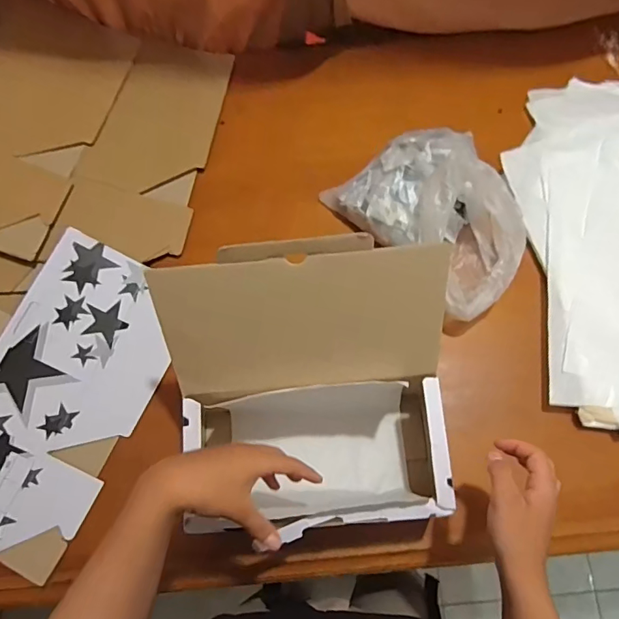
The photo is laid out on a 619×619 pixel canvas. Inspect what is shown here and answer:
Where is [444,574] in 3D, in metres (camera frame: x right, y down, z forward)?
(0.373, 0.737, 1.168)

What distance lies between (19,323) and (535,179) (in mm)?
716

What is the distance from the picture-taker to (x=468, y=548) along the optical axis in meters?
0.52

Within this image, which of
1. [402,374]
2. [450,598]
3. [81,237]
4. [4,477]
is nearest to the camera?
[402,374]

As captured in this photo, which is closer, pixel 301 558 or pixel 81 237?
pixel 301 558

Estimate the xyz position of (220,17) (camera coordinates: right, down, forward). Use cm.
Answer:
(-12.8, -39.8, 76.5)

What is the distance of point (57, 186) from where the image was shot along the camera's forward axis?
0.68 meters

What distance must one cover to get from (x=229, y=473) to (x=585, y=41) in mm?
861

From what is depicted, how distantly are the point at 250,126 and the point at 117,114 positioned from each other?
19.2 centimetres

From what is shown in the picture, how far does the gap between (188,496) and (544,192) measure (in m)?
0.61

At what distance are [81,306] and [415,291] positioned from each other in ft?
1.45

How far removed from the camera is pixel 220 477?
354mm

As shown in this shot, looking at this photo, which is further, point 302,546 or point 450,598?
point 450,598

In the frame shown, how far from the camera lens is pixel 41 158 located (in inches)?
27.02

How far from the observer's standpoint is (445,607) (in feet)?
3.68

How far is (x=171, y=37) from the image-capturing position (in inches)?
31.96

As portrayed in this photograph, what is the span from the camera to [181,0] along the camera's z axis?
728mm

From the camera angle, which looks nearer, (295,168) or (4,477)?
(4,477)

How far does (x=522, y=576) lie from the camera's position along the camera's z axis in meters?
0.35

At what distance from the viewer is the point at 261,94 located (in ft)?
2.61

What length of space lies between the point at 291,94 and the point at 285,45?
101 mm

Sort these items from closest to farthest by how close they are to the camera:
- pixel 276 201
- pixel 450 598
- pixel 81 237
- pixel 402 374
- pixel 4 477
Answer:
pixel 402 374 < pixel 4 477 < pixel 81 237 < pixel 276 201 < pixel 450 598

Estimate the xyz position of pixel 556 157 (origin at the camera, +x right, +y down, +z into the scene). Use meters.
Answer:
(0.342, -0.196, 0.708)
